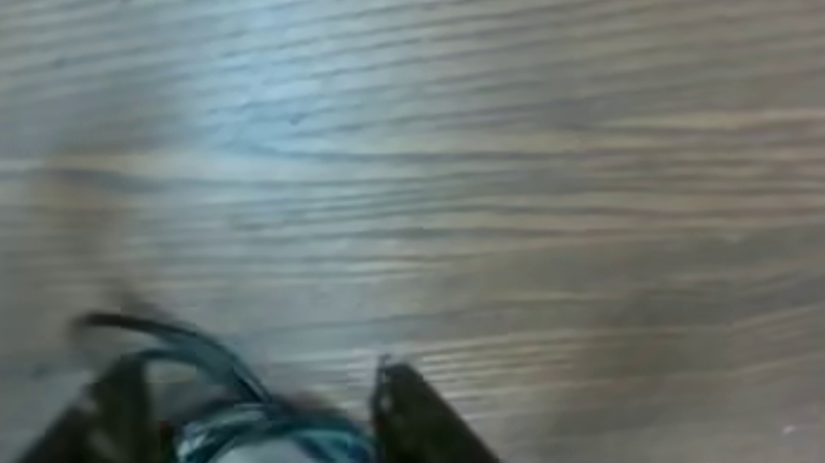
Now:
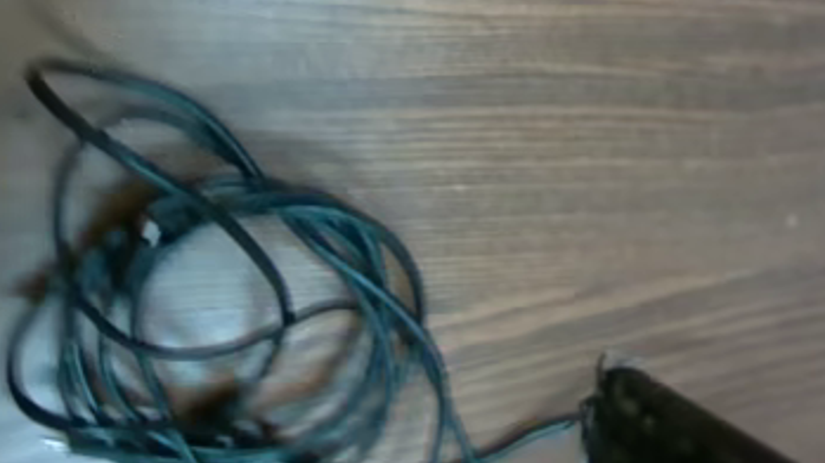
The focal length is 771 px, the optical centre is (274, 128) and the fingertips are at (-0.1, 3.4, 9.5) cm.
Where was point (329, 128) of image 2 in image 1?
[326, 364]
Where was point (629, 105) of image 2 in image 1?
[602, 326]
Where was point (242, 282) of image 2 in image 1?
out of view
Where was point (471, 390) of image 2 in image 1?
out of view
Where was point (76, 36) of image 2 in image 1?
[91, 297]
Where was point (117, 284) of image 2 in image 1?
out of view
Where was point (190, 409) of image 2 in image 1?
out of view
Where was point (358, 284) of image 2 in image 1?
out of view
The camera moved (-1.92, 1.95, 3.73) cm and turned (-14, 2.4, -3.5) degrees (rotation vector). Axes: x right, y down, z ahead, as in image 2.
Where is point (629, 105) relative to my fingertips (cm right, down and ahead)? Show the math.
Match in image 1: (602, 326)
Lens distortion: small
Corrected for the turn = (602, 326) rotated by (14, -2.4, 3.5) degrees = (548, 149)
Shift in x = 548 - 629 = -81 px
Pixels from centre = 548 - 274 = 274 px
Depth = (focal length · move right - pixels from centre · move ahead) / shift = (771 · (-1.92) - 274 · 3.73) / (-81) = (-1480.32 - 1022.02) / (-81) = -2502.34 / (-81) = 30.9 cm
Right of the camera = (x - centre x) · depth / focal length = (629 - 274) · 30.9 / 771 = 14.2 cm
Down from the camera = (y - centre y) · depth / focal length = (105 - 128) · 30.9 / 771 = -0.9 cm
From the fingertips = (right, down, depth) - fingertips = (14.2, -0.9, 30.9) - (-0.1, 3.4, 9.5) = (14.3, -4.3, 21.4) cm
Between the fingers? no
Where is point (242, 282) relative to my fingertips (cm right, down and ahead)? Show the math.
Match in image 1: out of view, so can't triangulate
Depth ≈ 28.9 cm
Right of the camera = (x - centre x) · depth / focal length = (242 - 274) · 28.9 / 771 = -1.2 cm
Down from the camera = (y - centre y) · depth / focal length = (282 - 128) · 28.9 / 771 = 5.8 cm
From the fingertips = (right, down, depth) - fingertips = (-1.2, 5.8, 28.9) - (-0.1, 3.4, 9.5) = (-1.1, 2.4, 19.4) cm
Between the fingers? no
